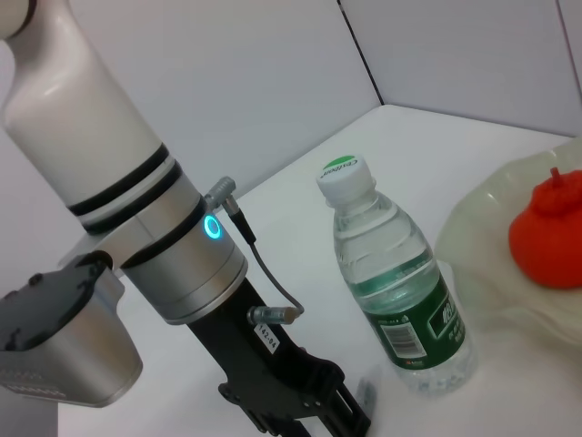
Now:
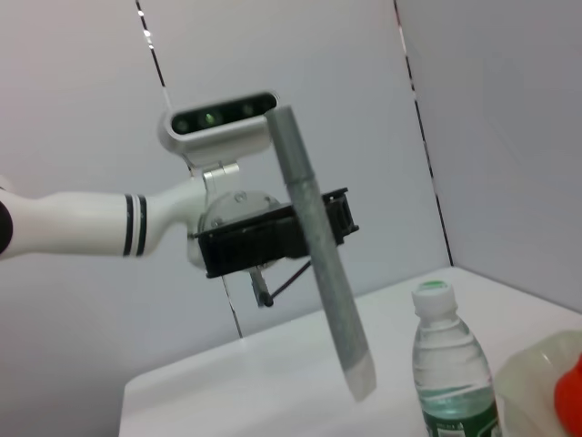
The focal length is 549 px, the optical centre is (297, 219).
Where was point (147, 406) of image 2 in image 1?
hidden
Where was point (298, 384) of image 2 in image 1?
hidden
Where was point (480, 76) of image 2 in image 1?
out of view
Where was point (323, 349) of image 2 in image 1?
[259, 235]
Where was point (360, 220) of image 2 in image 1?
[270, 79]
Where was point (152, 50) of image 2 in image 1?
out of view
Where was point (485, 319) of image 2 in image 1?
[424, 159]
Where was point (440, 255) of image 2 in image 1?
[369, 96]
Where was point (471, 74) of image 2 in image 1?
out of view
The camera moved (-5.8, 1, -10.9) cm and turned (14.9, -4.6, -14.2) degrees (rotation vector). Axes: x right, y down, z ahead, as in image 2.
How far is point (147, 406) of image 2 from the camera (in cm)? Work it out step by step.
In image 1: hidden, so can't triangulate
Depth ≈ 77.6 cm
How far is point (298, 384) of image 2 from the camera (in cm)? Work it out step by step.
In image 1: hidden, so can't triangulate
Depth ≈ 72.2 cm
